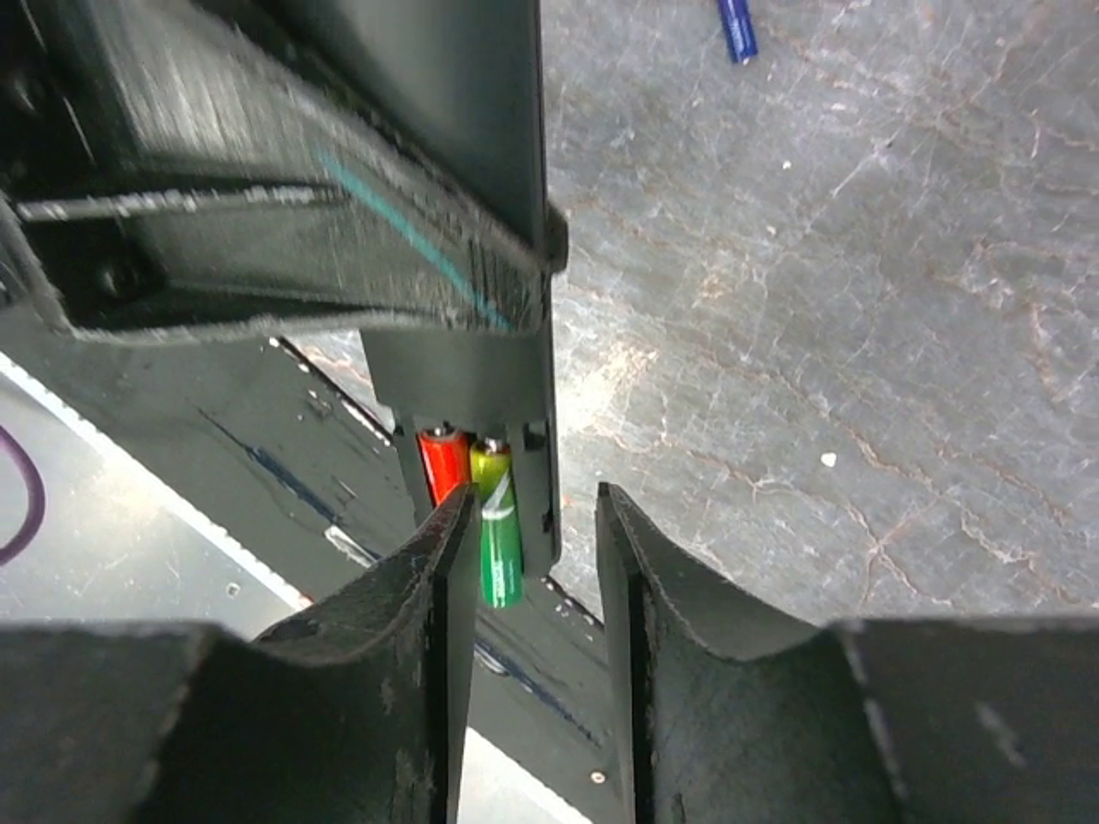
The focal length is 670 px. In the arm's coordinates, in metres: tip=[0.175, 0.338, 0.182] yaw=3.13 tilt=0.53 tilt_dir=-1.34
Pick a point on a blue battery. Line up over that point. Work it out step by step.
Blue battery: at (742, 38)
Going straight down, the gripper lands at: (538, 488)
Gap right in the image ~ 0.057 m
Gap up in the image ~ 0.112 m
Image right, in the arm's axes = (cos(yaw), sin(yaw)) = (cos(3.13), sin(3.13)) = (-1.000, 0.012)
Image up, in the arm's axes = (-sin(yaw), cos(yaw)) = (-0.012, -1.000)
Move = gap right * image right + gap up * image up = 0.057 * (-1.000, 0.012) + 0.112 * (-0.012, -1.000) = (-0.058, -0.111) m
New position = tip + move = (0.175, 0.338) + (-0.058, -0.111) = (0.117, 0.227) m
Distance to move = sqrt((-0.058)**2 + (-0.111)**2) = 0.125 m
Lined up to begin with (within 0.02 m)? 0.125 >= 0.02, so no
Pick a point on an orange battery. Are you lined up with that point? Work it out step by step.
Orange battery: at (443, 447)
Going straight down, the gripper lands at: (538, 488)
Gap right in the image ~ -0.020 m
Gap up in the image ~ 0.012 m
Image right, in the arm's axes = (cos(yaw), sin(yaw)) = (cos(3.13), sin(3.13)) = (-1.000, 0.012)
Image up, in the arm's axes = (-sin(yaw), cos(yaw)) = (-0.012, -1.000)
Move = gap right * image right + gap up * image up = -0.020 * (-1.000, 0.012) + 0.012 * (-0.012, -1.000) = (0.020, -0.012) m
New position = tip + move = (0.175, 0.338) + (0.020, -0.012) = (0.195, 0.326) m
Distance to move = sqrt(0.020**2 + (-0.012)**2) = 0.023 m
Lined up (within 0.02 m)? 0.023 >= 0.02, so no
